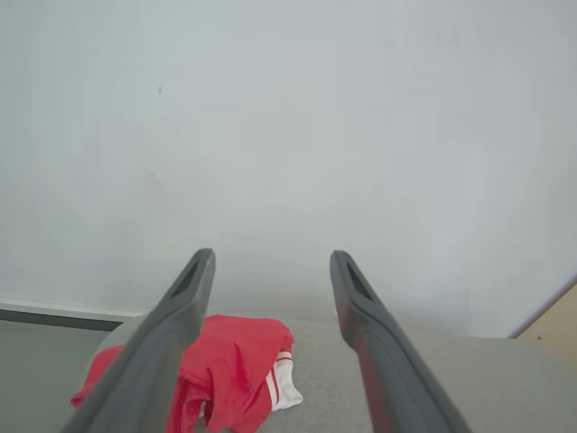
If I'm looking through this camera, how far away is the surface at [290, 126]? 51.2 centimetres
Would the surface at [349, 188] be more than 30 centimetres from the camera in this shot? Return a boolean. true
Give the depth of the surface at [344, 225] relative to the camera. 62.0 centimetres
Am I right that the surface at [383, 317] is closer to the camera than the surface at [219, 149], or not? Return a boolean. true
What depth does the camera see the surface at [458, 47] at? 48.6 centimetres
